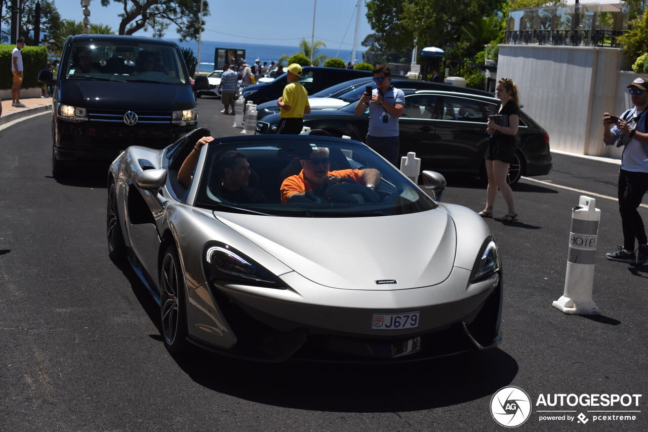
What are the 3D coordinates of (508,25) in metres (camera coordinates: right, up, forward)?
(6.07, 6.28, 26.03)

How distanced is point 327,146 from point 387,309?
6.61 ft

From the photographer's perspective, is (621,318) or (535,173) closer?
(621,318)

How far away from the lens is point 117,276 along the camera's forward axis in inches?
250

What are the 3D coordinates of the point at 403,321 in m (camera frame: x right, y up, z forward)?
(0.40, -0.54, 4.00)

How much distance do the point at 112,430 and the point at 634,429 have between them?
101 inches

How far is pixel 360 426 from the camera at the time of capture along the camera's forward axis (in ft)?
12.6

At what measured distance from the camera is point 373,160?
19.0 ft

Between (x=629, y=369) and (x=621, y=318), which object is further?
(x=621, y=318)

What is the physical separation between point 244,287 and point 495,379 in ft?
5.12

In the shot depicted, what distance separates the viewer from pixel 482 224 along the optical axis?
5.03 m

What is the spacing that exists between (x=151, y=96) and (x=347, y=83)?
6.16m

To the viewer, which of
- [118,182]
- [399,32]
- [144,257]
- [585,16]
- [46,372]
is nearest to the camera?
[46,372]

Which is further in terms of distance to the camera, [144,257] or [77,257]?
[77,257]

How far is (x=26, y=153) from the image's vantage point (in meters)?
13.8

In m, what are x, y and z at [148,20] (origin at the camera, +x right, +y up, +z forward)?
(-15.14, 16.86, 67.94)

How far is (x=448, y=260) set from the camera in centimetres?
443

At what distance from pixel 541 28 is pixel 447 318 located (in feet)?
69.9

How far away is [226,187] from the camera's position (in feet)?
16.6

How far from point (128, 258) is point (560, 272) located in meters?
3.87

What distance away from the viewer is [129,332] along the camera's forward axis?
5059 millimetres

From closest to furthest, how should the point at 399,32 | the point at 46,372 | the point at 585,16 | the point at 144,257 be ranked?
1. the point at 46,372
2. the point at 144,257
3. the point at 585,16
4. the point at 399,32

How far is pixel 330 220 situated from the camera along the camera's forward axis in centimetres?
474
